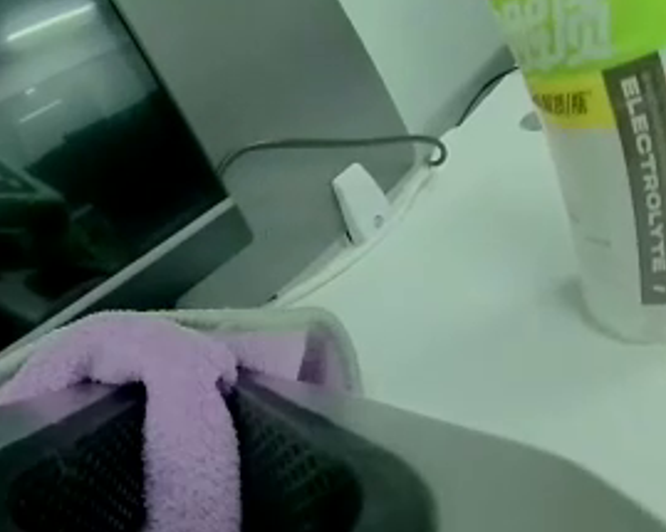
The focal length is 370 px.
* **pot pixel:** Not in the image.
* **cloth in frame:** True.
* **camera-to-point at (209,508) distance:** 0.09m.
